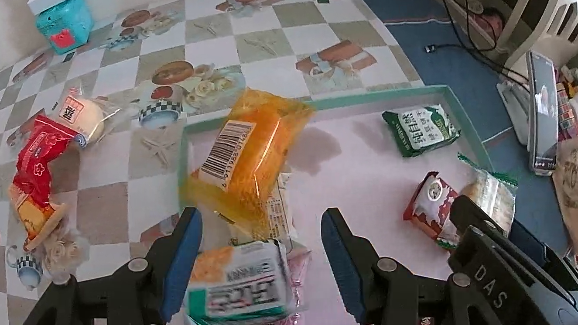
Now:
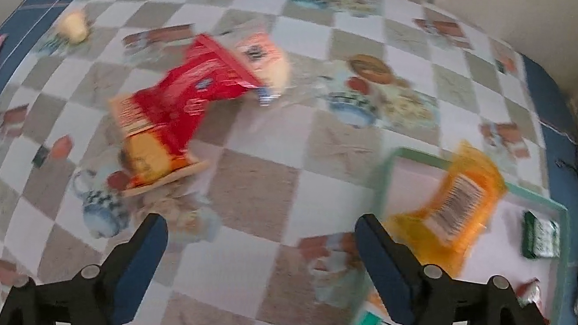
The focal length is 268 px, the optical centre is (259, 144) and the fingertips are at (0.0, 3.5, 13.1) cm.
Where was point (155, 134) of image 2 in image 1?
[30, 200]
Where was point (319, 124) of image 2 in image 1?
[136, 140]
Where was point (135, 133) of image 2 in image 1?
[19, 205]
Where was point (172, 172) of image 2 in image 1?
[47, 220]
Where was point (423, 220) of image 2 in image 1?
[199, 177]
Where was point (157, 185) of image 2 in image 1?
[46, 234]
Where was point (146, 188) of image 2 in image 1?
[38, 239]
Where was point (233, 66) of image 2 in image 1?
[57, 128]
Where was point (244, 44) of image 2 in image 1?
[62, 109]
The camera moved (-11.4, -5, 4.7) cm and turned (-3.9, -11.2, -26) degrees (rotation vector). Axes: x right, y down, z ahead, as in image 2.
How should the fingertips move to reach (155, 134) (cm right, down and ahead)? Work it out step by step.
In image 1: (30, 200)
Lens distortion: too large to triangulate
Depth: about 19.2 cm
Right of the camera: about -7.8 cm
Down from the camera: about -0.8 cm
From the fingertips = (right, down, depth) - fingertips = (-7.8, -0.8, 19.2) - (0.0, 3.5, 13.1) = (-7.8, -4.3, 6.1) cm
Between the fingers? no
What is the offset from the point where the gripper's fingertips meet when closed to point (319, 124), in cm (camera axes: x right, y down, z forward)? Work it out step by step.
In image 1: (136, 140)
Lens distortion: too large to triangulate
Depth: about 23.3 cm
Right of the camera: about 5.4 cm
Down from the camera: about -1.8 cm
From the fingertips = (right, down, depth) - fingertips = (5.4, -1.8, 23.3) - (0.0, 3.5, 13.1) = (5.4, -5.3, 10.2) cm
Between the fingers? no
